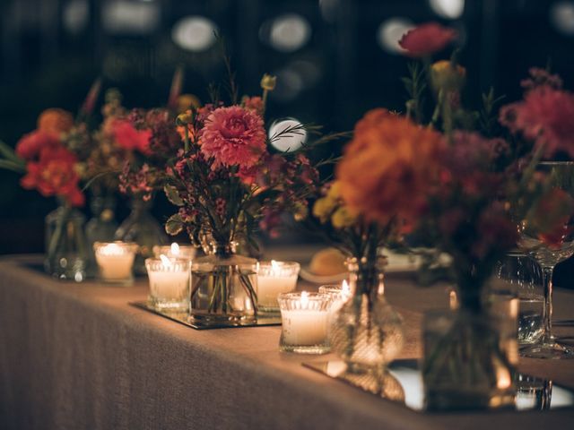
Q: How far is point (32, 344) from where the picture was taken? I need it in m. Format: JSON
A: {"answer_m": 2.354}
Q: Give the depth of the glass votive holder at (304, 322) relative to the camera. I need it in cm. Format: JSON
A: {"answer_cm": 169.3}
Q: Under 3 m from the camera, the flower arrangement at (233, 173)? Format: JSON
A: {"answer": true}
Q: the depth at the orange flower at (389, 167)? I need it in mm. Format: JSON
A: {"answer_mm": 1385}
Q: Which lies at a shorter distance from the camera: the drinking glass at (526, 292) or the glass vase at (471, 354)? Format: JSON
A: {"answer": "glass vase"}
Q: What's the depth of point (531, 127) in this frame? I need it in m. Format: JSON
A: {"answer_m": 1.414}
